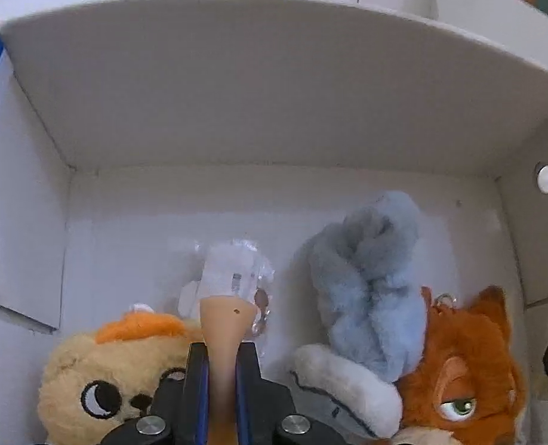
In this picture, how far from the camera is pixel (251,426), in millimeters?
79

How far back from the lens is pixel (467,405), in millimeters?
153

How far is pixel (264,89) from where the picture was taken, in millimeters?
177

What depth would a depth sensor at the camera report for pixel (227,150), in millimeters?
223

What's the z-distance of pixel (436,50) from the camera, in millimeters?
155

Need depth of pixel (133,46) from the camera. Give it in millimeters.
139

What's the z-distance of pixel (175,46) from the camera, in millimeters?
144

